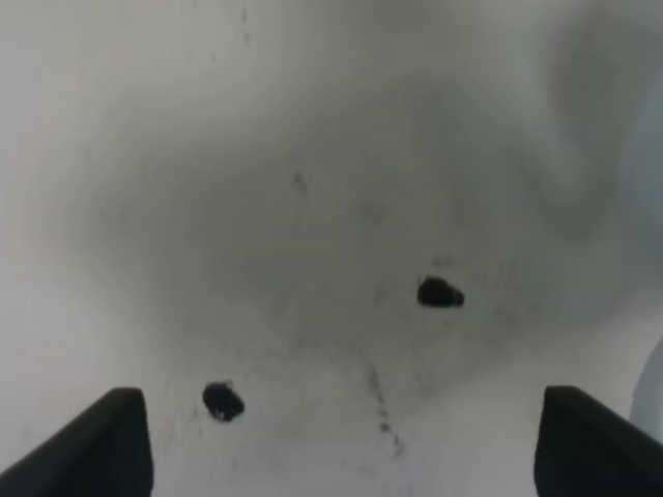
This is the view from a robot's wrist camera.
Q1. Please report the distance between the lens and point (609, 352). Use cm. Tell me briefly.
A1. Point (609, 352) has a depth from the camera of 15.7 centimeters.

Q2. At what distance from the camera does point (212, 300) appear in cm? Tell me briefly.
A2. Point (212, 300) is at a depth of 17.3 centimeters.

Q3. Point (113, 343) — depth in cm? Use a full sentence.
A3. Relative to the camera, point (113, 343) sits at a depth of 17.8 centimeters.

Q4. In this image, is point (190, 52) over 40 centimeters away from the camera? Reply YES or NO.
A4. NO.

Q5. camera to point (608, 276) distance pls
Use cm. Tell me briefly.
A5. The depth at point (608, 276) is 15.8 centimeters.

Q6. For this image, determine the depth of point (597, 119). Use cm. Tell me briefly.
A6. The distance between the lens and point (597, 119) is 16.0 centimeters.

